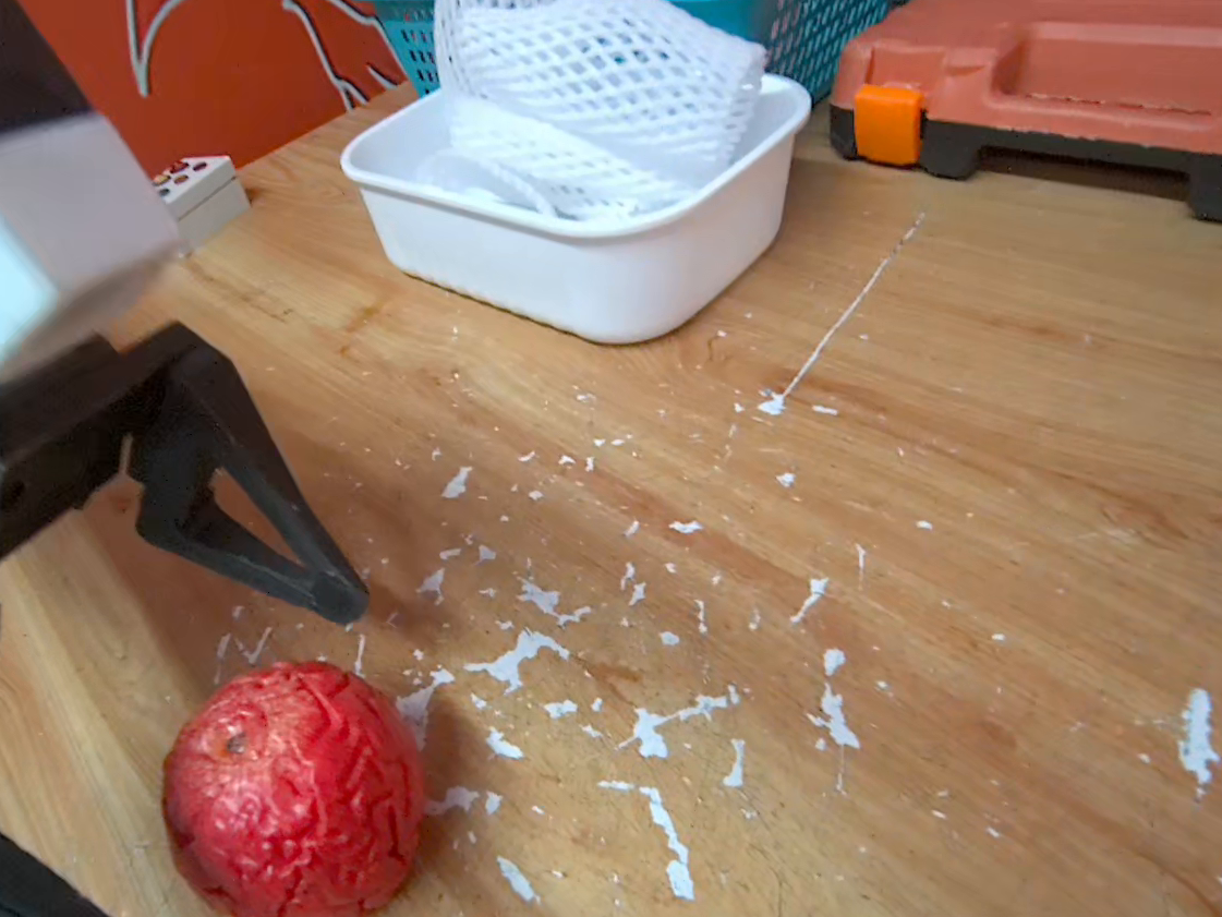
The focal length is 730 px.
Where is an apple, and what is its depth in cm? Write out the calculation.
Location: (295, 796)
Opposite edges: (170, 837), (422, 763)
Size in pixels = sqrt((422 - 170)^2 + (837 - 763)^2) = 263 px
Actual size ≈ 6.3 cm
Distance from the camera = focal length * actual size / size in pixels = 730 * 6.3 / 263 = 17.5 cm
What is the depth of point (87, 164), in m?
0.12
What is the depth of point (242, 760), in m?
0.17
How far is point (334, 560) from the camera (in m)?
0.21
